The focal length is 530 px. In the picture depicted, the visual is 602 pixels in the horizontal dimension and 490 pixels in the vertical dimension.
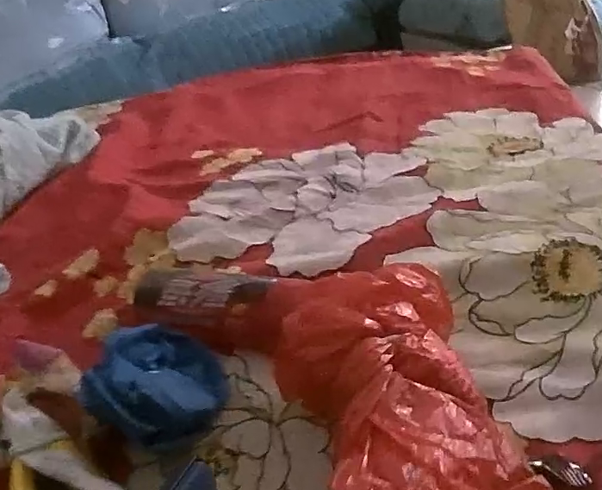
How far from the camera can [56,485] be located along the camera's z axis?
0.180 m

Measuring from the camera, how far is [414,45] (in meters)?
1.896

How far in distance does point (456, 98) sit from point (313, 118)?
12.4cm

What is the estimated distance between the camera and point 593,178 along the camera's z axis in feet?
0.935

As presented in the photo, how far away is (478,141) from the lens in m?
0.363

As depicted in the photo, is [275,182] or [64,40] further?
[64,40]

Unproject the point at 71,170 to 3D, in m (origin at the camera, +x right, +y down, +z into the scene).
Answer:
(-0.228, -0.078, 0.488)

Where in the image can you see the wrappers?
(37,457)

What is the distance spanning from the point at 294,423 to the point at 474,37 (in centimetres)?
168.8

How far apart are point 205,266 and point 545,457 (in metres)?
0.202

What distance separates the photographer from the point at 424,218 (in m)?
0.285

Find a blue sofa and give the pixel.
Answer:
(166,0)

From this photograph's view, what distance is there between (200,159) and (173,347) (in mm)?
229

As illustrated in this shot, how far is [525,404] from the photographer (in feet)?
0.595

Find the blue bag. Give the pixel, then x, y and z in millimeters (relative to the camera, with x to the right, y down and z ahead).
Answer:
[158,384], at (-56, 50, 192)

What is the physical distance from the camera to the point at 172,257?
0.302 meters

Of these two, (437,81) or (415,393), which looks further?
(437,81)

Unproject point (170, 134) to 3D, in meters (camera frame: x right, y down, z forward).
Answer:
(-0.128, -0.108, 0.498)

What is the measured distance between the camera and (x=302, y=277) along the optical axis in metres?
0.266

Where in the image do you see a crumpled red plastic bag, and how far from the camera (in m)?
[416,431], 0.136 m

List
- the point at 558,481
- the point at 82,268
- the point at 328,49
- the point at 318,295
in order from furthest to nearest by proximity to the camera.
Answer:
the point at 328,49 → the point at 82,268 → the point at 318,295 → the point at 558,481

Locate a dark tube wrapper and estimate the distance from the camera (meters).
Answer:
(201,293), 0.244 meters
